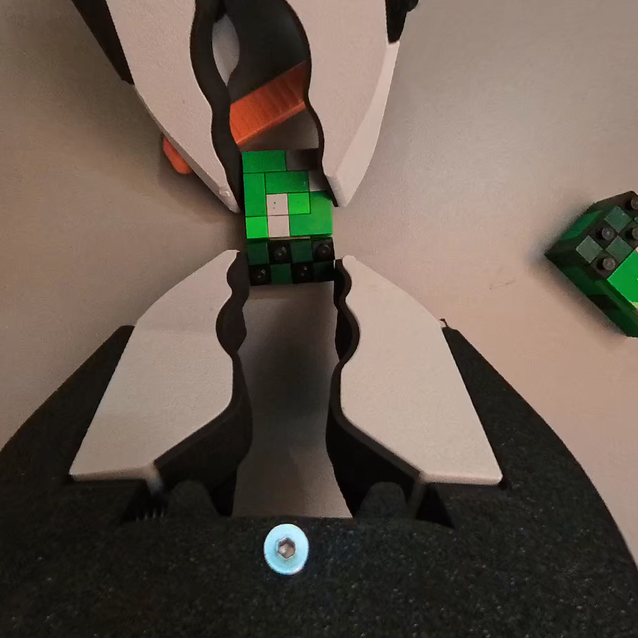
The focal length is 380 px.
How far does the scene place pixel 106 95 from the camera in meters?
0.144

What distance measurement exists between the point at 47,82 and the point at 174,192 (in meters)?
0.071

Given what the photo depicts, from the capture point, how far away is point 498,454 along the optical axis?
7.0 cm

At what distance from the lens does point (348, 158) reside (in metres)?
0.119

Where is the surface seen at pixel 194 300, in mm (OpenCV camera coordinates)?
(-34, -6, 99)

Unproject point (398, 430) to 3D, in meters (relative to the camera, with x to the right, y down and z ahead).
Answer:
(0.014, 0.020, 0.072)

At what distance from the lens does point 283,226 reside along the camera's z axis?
13.7 cm

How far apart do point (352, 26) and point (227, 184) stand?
0.062 metres

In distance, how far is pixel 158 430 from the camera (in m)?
0.068

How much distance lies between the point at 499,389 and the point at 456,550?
0.123 ft

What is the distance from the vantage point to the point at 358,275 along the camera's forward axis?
11.3 centimetres

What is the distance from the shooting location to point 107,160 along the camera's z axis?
5.73 inches

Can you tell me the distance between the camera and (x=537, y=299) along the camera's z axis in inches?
6.49

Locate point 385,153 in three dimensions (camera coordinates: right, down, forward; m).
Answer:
(0.027, -0.071, 0.157)

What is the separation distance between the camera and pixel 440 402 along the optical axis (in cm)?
7.8
